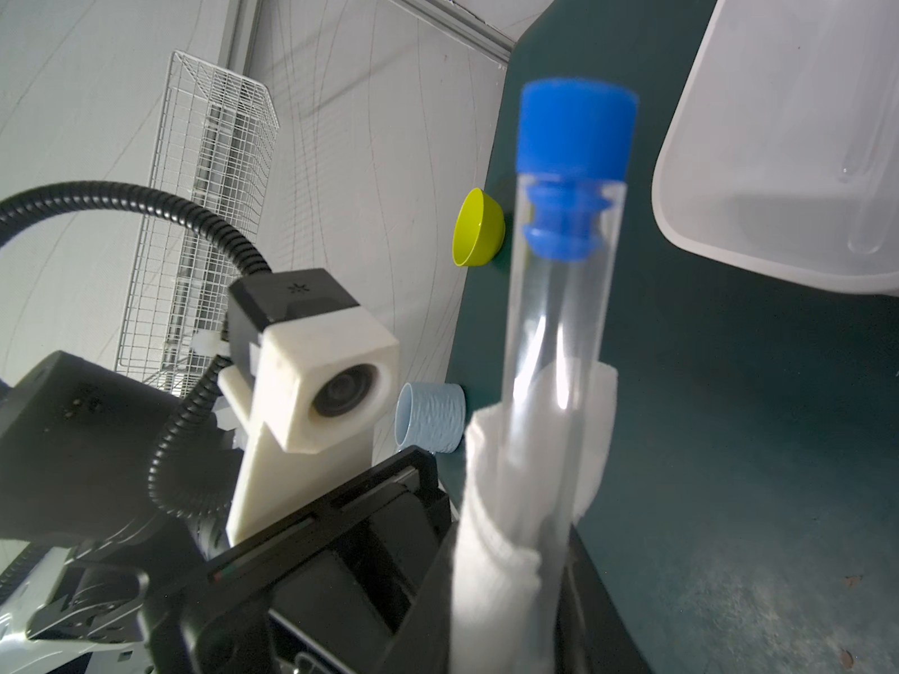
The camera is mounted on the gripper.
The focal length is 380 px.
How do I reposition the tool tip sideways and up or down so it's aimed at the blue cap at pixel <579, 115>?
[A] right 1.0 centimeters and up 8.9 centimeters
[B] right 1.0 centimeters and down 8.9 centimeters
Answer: A
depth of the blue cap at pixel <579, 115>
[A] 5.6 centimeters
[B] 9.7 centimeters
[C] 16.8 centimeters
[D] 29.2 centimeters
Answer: A
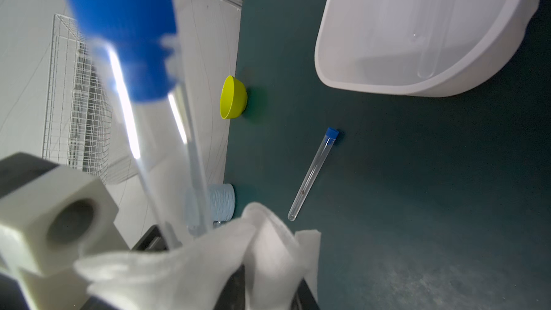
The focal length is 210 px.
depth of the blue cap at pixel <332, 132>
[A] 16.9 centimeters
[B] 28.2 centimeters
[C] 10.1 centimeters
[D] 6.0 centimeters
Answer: B
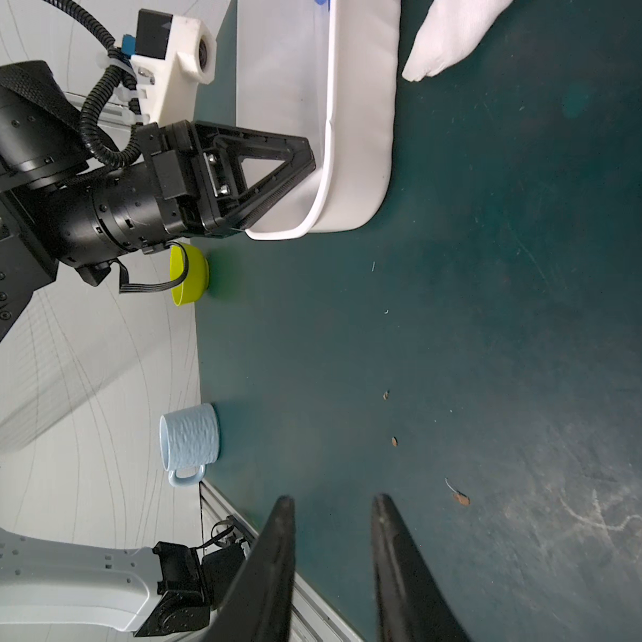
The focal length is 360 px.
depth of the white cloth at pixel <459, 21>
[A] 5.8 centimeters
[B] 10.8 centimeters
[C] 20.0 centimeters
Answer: C
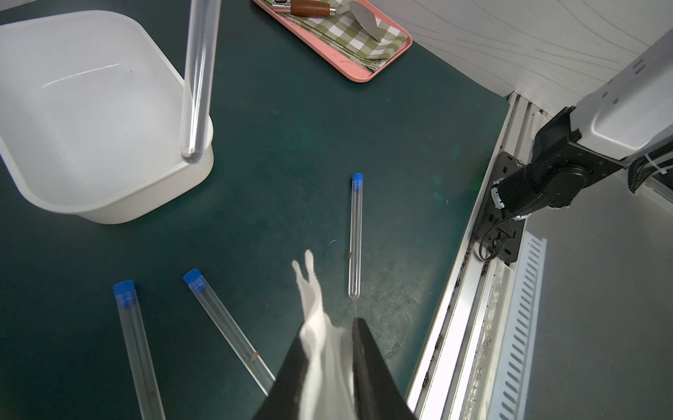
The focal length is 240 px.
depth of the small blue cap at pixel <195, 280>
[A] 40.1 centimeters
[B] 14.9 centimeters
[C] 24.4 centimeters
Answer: C
